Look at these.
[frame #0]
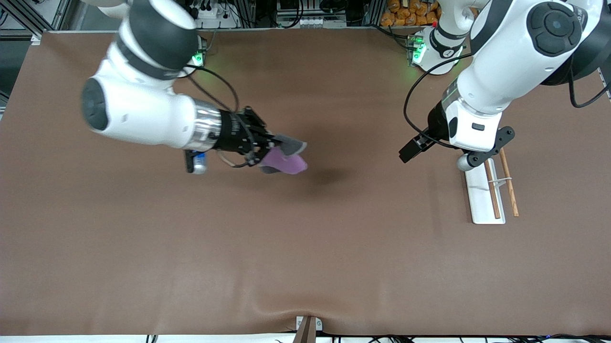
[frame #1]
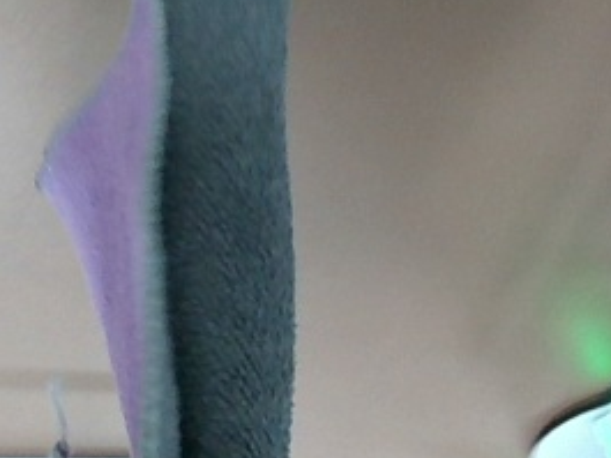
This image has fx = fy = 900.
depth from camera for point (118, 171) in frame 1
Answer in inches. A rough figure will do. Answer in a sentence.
It's about 7 inches away.
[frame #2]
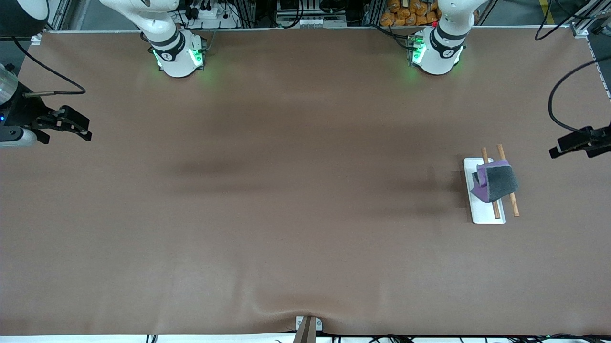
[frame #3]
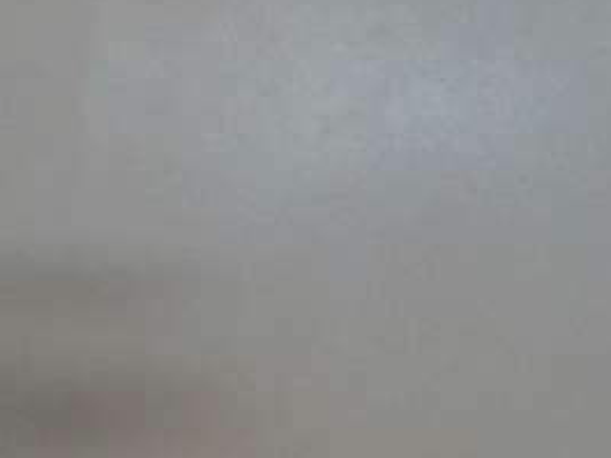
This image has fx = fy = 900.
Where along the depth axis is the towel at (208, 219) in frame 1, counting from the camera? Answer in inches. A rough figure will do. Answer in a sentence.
The camera is 7 inches from the towel at (208, 219) in frame 1.
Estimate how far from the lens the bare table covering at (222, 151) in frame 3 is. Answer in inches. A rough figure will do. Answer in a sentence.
That's 23 inches.
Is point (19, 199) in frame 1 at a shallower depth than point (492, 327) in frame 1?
Yes.
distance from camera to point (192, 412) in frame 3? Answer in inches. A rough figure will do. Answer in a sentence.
Point (192, 412) in frame 3 sits about 23 inches away.
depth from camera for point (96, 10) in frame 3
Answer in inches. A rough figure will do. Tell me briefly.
Depth: 22 inches.
